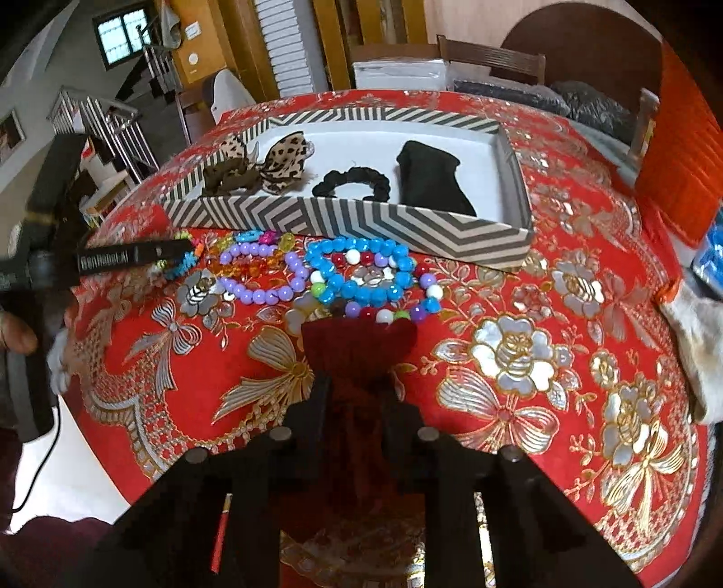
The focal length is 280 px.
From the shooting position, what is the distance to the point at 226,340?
0.523 ft

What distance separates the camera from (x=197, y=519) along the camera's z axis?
4.6cm

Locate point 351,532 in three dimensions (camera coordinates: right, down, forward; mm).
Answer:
(1, 97, 92)

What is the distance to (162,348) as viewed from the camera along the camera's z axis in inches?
6.45

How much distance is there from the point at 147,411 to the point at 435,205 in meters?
0.228

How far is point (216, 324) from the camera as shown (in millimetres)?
168

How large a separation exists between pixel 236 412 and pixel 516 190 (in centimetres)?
24.0

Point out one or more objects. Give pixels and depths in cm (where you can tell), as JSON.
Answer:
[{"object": "white cloth", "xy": [695, 335]}, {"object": "dark red velvet pouch", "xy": [358, 339], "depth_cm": 13.0}, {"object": "blue bead bracelet", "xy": [358, 267]}, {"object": "black pouch", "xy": [430, 176], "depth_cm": 16.3}]

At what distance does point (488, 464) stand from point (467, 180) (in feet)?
0.779

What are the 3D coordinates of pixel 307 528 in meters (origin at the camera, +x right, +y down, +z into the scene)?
(-0.018, 0.093, 0.089)

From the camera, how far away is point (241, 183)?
0.765ft

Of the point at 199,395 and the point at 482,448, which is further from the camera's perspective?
the point at 199,395

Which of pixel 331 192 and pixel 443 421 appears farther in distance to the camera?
pixel 331 192

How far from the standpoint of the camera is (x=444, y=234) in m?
0.152

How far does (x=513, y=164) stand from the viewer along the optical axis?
184mm

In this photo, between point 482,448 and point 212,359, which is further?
point 212,359

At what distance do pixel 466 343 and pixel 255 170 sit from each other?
9.65 inches

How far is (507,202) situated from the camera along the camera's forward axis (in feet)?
0.634
